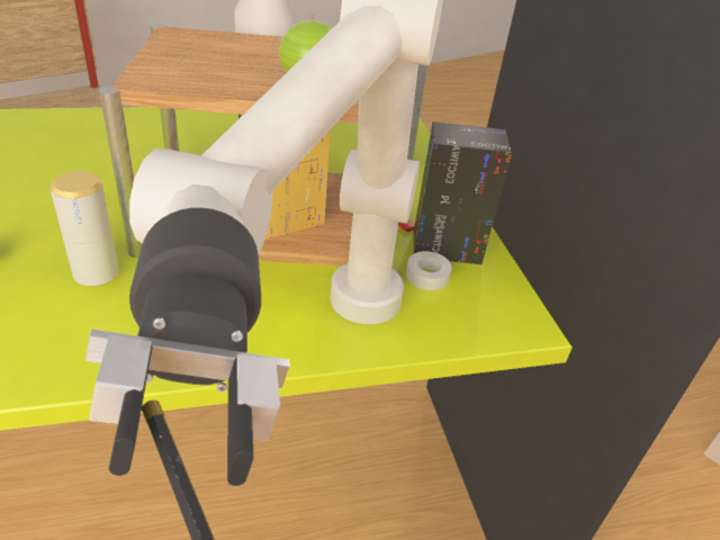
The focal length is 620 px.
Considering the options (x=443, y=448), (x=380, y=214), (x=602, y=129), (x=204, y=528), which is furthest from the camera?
(x=443, y=448)

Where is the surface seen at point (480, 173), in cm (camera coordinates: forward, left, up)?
(77.1, -14.9, 11.9)

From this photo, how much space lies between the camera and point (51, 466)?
5.150ft

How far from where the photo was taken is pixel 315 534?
149.1 centimetres

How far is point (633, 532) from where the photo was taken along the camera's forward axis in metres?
1.568

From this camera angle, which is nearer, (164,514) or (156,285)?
(156,285)

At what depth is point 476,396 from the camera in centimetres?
151.3

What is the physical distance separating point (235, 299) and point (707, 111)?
27.28 inches

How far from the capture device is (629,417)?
3.108 feet

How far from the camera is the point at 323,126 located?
0.451 metres

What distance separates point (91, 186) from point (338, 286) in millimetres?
296

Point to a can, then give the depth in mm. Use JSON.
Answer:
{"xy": [86, 227], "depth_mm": 700}

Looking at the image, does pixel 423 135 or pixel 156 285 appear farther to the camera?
pixel 423 135

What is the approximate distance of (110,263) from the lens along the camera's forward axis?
750 mm

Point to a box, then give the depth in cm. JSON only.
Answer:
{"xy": [460, 190], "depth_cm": 78.8}

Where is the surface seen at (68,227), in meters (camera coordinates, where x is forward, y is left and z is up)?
(0.699, 0.327, 0.047)

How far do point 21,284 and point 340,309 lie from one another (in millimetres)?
383

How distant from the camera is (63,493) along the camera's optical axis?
59.72 inches

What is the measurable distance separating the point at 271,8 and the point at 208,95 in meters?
0.243
